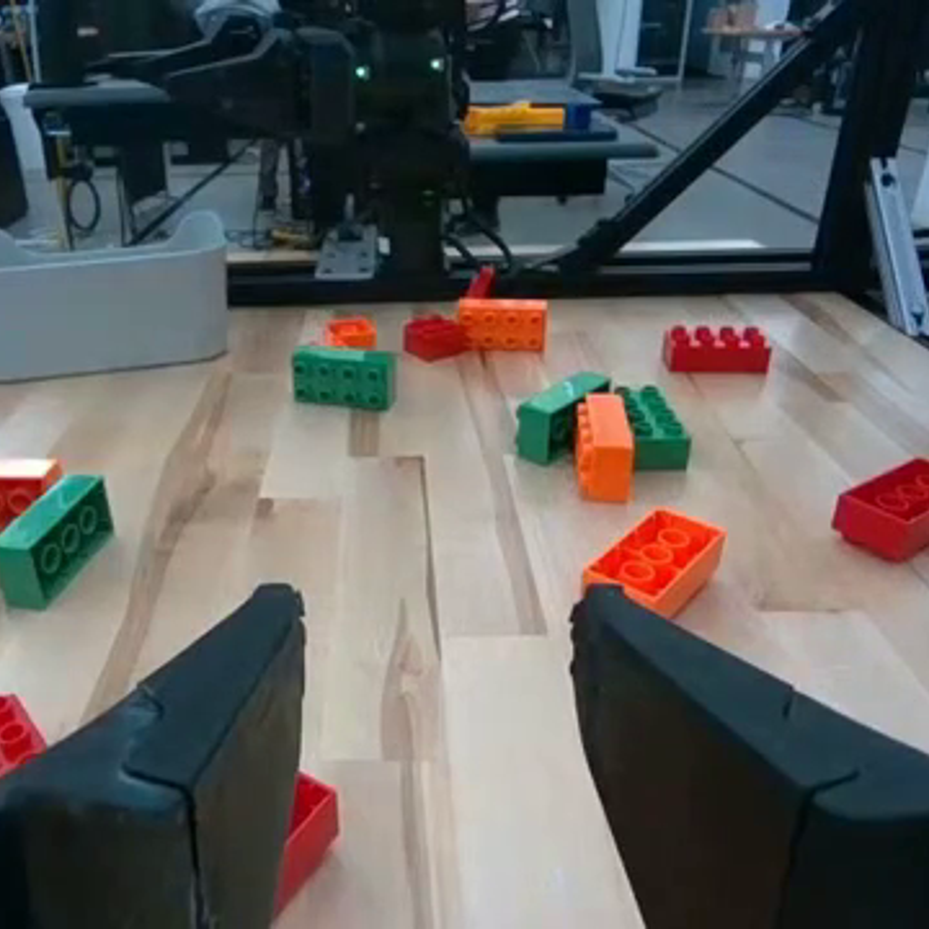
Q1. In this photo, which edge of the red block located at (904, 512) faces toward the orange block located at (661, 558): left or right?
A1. left

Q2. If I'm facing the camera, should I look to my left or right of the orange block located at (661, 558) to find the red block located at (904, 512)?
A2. left

